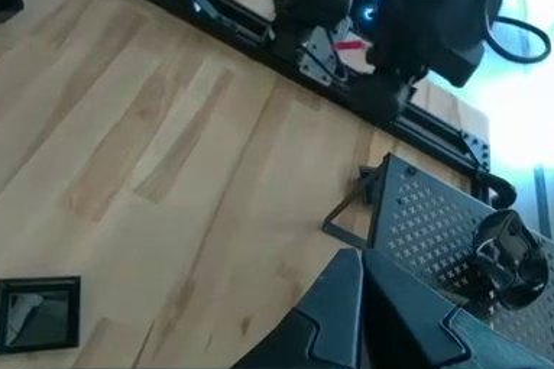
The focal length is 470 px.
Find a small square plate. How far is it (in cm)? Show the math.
Location: (36, 303)
Edges: (34, 278), (34, 350)
Size in the image = 350 − 278 = 72 px
Actual size ≈ 6.0 cm
Depth = focal length × actual size / size in the image = 470 × 6.0 / 72 = 39.2 cm
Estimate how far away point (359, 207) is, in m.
0.625
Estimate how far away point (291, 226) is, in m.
0.560
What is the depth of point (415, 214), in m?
0.447
